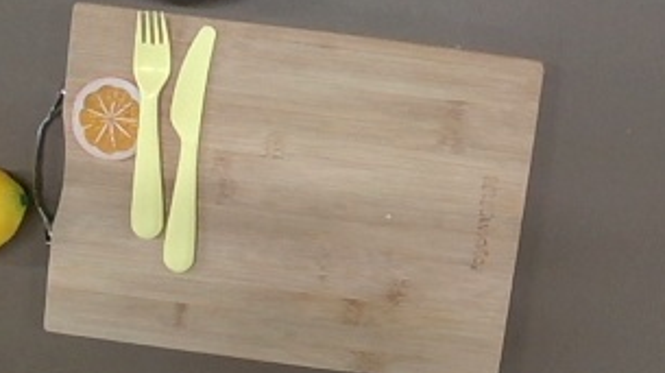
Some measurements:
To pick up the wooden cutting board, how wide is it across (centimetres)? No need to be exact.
32 cm.
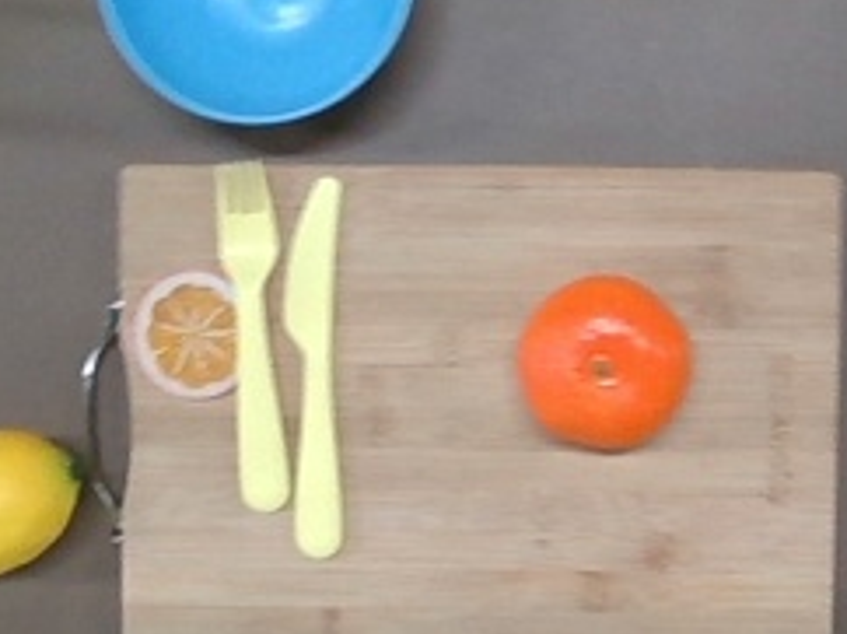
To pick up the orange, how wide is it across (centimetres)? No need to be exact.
7 cm.
